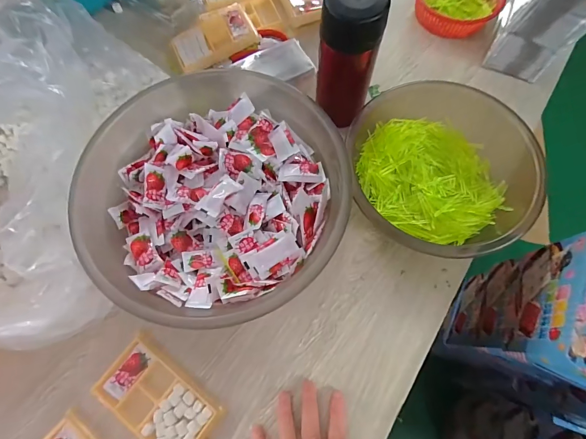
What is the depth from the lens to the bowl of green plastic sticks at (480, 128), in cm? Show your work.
Opposite edges: (353, 172), (546, 172)
Real span across the line of sight ≈ 23.7 cm
Span in the image = 546 - 353 = 193 px
Focal length ≈ 320 px
Depth = focal length × real span / span in the image = 320 × 23.7 / 193 = 39.3 cm
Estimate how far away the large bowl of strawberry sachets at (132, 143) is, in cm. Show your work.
Opposite edges: (68, 197), (352, 197)
Real span across the line of sight ≈ 34.6 cm
Span in the image = 352 - 68 = 284 px
Depth = focal length × real span / span in the image = 320 × 34.6 / 284 = 39.0 cm
